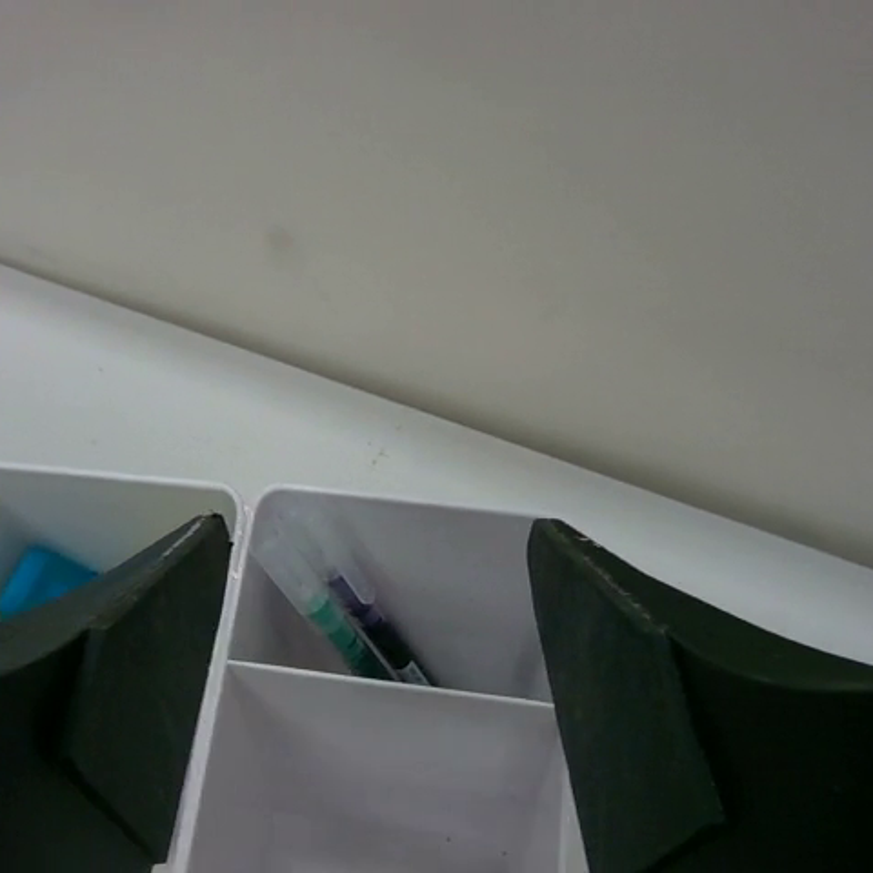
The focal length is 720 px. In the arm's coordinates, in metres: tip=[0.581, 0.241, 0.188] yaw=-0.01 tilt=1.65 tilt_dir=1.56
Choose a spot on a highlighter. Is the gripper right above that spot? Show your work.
Highlighter: pixel (341, 619)
Spot straight below the gripper: (375, 690)
Offset right in the picture: about -0.011 m
Offset up in the picture: about 0.029 m
Picture right, in the arm's axes = (cos(yaw), sin(yaw)) = (cos(-0.01), sin(-0.01)) = (1.000, -0.010)
Picture up, in the arm's axes = (-sin(yaw), cos(yaw)) = (0.010, 1.000)
Move = offset right * picture right + offset up * picture up = -0.011 * (1.000, -0.010) + 0.029 * (0.010, 1.000) = (-0.011, 0.029) m
Goal = tip + move = (0.581, 0.241) + (-0.011, 0.029) = (0.570, 0.270) m
Distance to move = sqrt((-0.011)^2 + 0.029^2) = 0.031 m
Lined up (within 0.02 m)? 0.031 >= 0.02, so no
